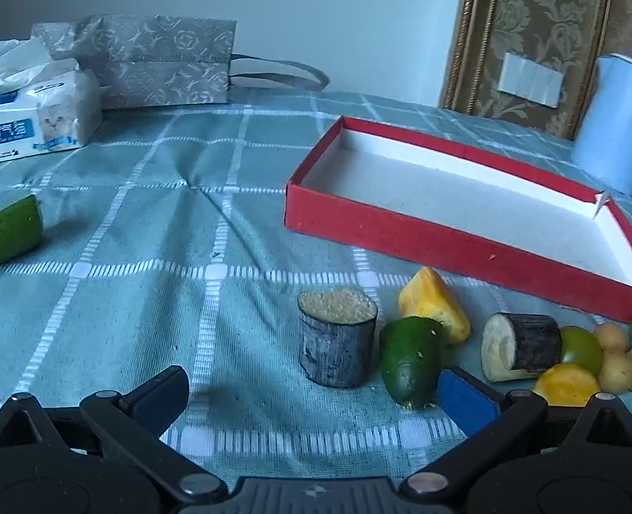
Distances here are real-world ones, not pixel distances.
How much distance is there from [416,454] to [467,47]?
760 millimetres

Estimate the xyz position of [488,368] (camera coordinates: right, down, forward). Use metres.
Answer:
(0.090, 0.057, 0.183)

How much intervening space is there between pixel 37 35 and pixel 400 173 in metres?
0.507

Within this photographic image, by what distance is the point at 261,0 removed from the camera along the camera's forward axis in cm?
62.6

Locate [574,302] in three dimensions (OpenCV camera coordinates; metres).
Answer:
(0.189, 0.031, 0.238)

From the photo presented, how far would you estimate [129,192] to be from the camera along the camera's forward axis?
28.4cm

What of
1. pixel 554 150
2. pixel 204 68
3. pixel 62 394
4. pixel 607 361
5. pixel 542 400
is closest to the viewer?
pixel 542 400

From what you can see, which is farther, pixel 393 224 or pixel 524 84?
pixel 524 84

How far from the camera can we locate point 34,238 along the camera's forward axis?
209mm

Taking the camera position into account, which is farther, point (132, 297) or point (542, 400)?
point (132, 297)

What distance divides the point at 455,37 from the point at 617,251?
54.6 centimetres

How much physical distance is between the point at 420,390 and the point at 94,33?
531mm

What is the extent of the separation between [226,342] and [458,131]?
50.9 centimetres

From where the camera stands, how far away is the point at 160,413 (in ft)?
0.354

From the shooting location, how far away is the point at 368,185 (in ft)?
1.109

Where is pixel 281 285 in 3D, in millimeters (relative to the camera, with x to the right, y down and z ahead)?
(-20, 16, 222)

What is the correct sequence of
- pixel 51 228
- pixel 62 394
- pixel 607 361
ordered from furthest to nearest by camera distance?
pixel 51 228
pixel 607 361
pixel 62 394

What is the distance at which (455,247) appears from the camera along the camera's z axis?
0.782 ft

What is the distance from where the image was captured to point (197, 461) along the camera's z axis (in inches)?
5.15

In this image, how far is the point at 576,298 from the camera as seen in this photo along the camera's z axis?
9.25 inches

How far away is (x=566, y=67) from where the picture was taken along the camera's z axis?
0.692 meters

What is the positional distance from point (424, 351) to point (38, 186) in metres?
0.336

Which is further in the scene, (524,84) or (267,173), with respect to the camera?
(524,84)
